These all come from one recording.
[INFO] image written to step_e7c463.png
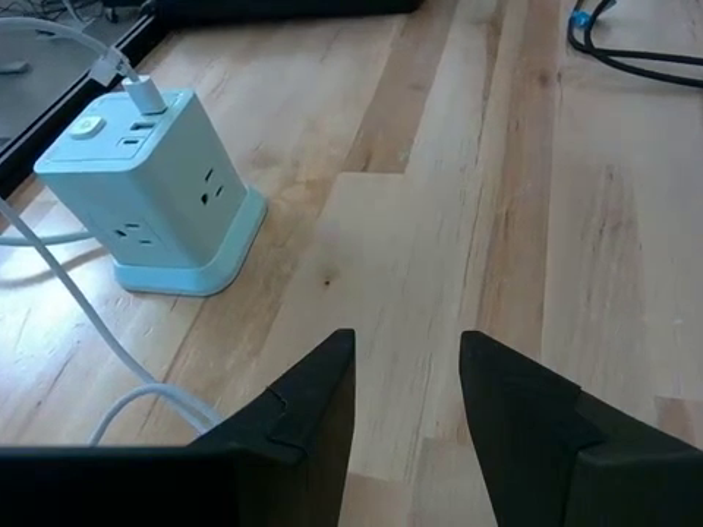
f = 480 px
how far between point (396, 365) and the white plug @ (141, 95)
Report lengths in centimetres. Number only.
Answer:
17.7
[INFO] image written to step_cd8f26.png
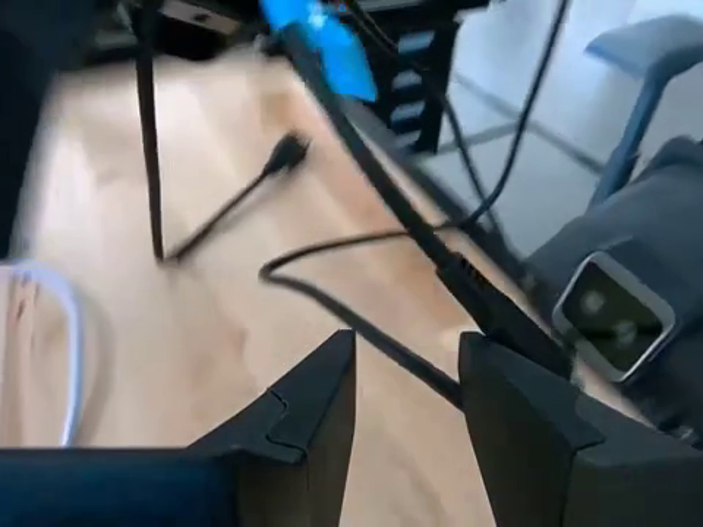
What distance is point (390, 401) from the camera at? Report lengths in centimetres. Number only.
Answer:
20.9
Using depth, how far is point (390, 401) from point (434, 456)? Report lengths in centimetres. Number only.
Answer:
3.0
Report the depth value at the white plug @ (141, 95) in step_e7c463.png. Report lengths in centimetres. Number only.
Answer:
23.2
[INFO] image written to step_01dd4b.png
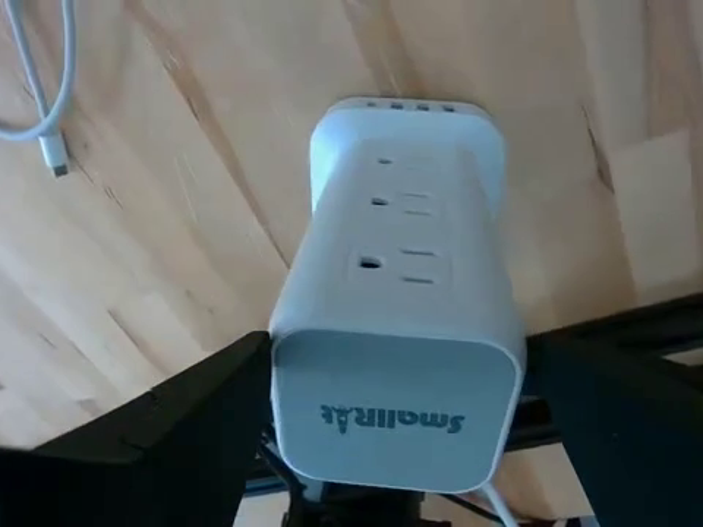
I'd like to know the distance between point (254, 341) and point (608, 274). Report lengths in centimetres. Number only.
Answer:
23.2
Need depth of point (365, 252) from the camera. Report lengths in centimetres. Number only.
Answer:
12.6
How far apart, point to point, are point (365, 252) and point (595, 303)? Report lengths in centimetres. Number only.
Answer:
20.5
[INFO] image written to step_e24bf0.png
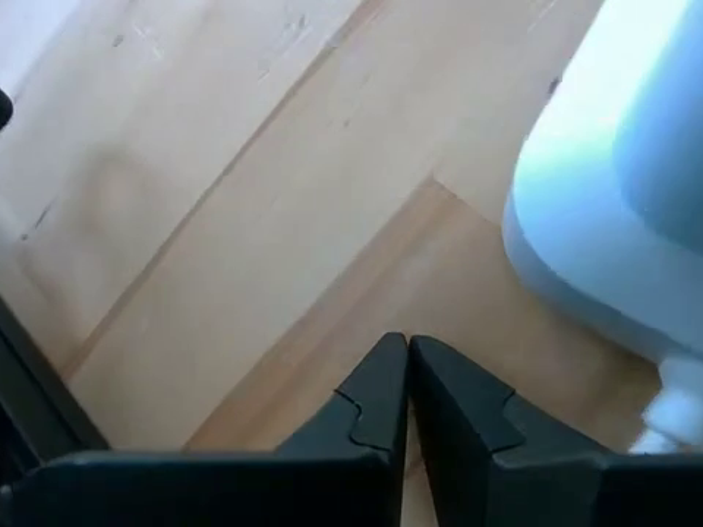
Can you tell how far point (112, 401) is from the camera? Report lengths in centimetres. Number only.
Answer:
13.5
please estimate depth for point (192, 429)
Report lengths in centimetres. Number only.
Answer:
12.5
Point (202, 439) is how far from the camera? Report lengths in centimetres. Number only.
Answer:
12.4
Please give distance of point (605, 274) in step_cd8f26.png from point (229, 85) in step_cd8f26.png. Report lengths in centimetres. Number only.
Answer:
35.5
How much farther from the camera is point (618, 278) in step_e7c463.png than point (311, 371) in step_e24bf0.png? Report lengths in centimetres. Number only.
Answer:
10.5
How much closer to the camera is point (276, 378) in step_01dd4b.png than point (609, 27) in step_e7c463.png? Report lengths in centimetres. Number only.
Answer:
25.0
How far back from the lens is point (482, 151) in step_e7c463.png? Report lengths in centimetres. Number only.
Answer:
30.0
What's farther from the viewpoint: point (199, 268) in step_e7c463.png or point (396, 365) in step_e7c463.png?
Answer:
point (199, 268) in step_e7c463.png
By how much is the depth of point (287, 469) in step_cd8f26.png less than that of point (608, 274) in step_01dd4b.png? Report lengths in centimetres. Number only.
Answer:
21.5
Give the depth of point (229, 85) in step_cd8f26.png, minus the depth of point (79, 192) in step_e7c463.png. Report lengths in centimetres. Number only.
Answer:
19.2
